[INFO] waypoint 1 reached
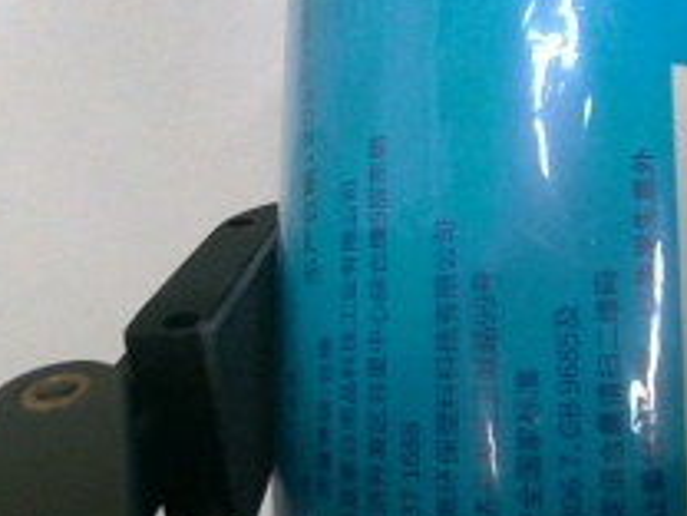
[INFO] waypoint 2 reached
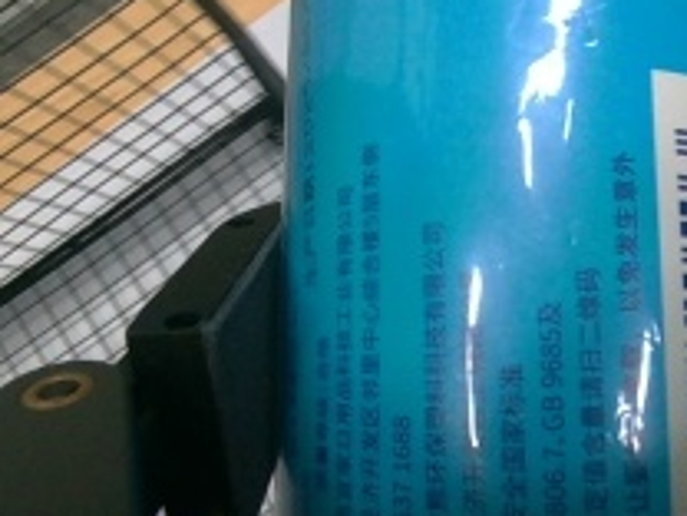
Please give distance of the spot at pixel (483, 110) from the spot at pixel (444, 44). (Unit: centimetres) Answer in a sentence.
Measured in 3D, the distance from the spot at pixel (483, 110) to the spot at pixel (444, 44) is 0.9 centimeters.
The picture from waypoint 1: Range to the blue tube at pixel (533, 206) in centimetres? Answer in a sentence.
From the lens, the blue tube at pixel (533, 206) is about 6.9 centimeters away.
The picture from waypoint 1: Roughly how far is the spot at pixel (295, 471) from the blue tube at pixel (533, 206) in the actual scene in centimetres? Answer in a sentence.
The distance from the spot at pixel (295, 471) to the blue tube at pixel (533, 206) is 4.0 centimeters.
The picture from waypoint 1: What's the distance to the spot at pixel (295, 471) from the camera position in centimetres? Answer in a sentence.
The spot at pixel (295, 471) lies at roughly 8.2 centimeters from the camera.
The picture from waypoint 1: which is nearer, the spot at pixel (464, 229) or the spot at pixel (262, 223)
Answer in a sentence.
In the depth comparison of the spot at pixel (464, 229) and the spot at pixel (262, 223), the closer one is the spot at pixel (464, 229).
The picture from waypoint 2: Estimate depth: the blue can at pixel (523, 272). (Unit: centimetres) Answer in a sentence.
The blue can at pixel (523, 272) appears at a camera distance of 6.9 centimeters.
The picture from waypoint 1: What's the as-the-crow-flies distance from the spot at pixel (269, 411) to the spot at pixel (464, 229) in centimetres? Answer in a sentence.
Measured in 3D, the distance from the spot at pixel (269, 411) to the spot at pixel (464, 229) is 3.6 centimeters.
